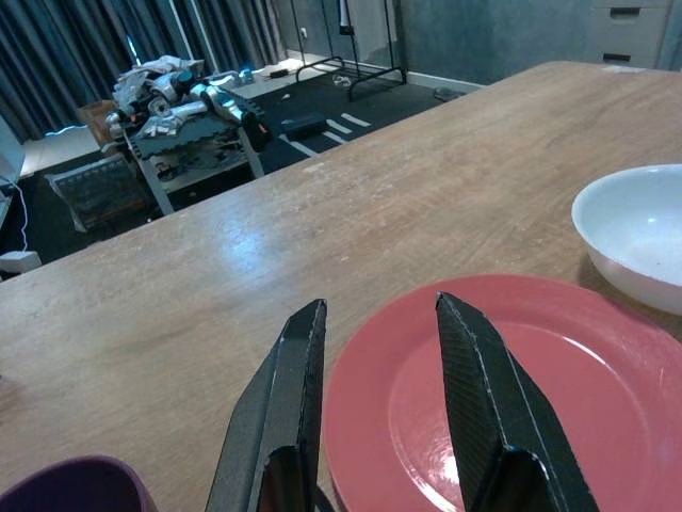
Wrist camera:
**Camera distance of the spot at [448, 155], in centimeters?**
57.3

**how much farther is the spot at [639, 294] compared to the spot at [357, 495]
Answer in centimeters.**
6.3

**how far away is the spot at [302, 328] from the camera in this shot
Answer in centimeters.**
8.9

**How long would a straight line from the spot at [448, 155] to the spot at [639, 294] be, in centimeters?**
33.2

